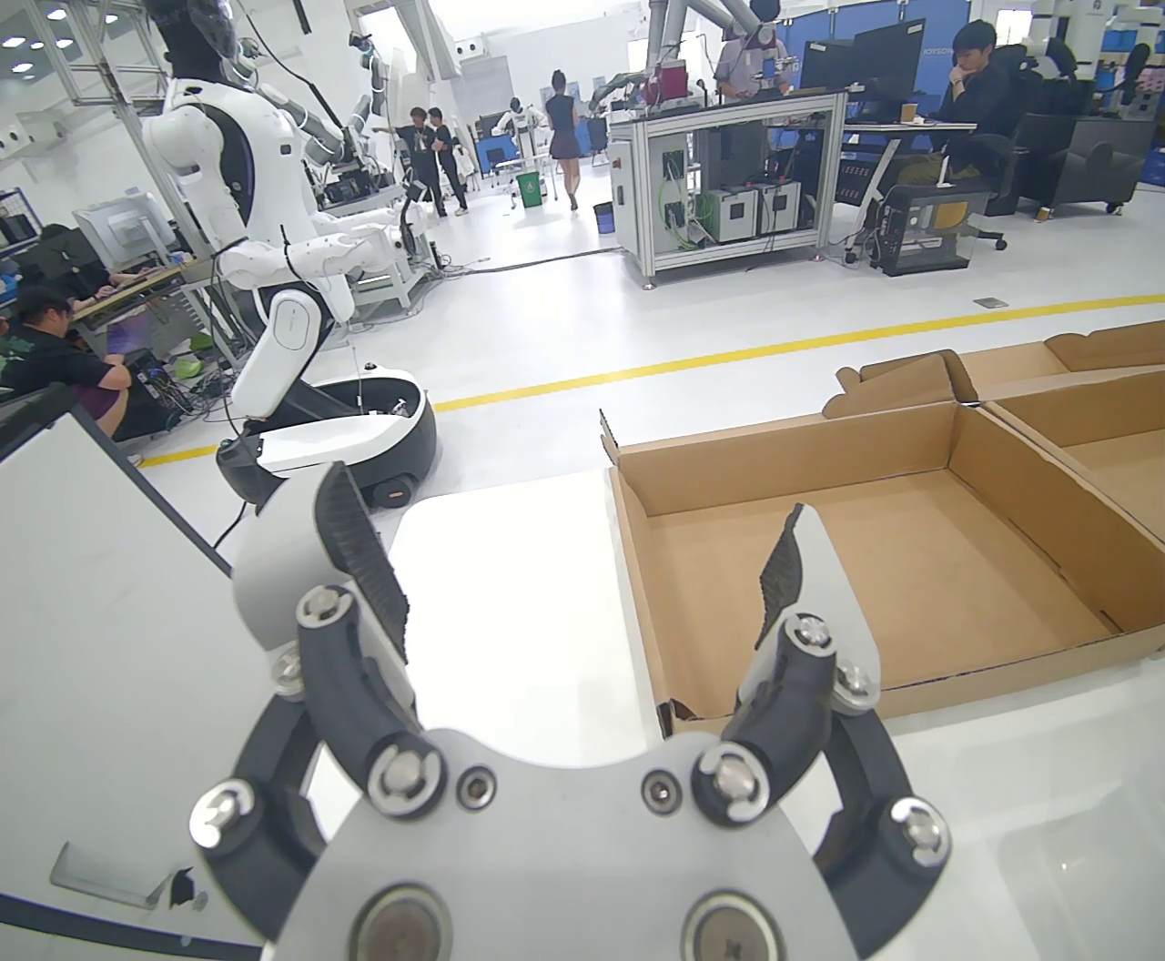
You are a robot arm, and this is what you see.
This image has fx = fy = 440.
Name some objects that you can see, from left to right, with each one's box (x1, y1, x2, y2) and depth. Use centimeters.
- white humanoid robot: [145, 0, 436, 507], 99.4 cm
- white humanoid robot: [491, 96, 548, 159], 510.3 cm
- green trash bin: [516, 171, 542, 208], 531.6 cm
- blue trash bin: [593, 202, 615, 235], 413.5 cm
- open cardboard box: [604, 401, 1165, 733], 31.2 cm
- black computer monitor: [799, 40, 858, 90], 240.5 cm
- white desk: [844, 121, 977, 253], 217.0 cm
- black computer monitor: [853, 19, 926, 102], 201.5 cm
- black office chair: [948, 134, 1018, 250], 218.7 cm

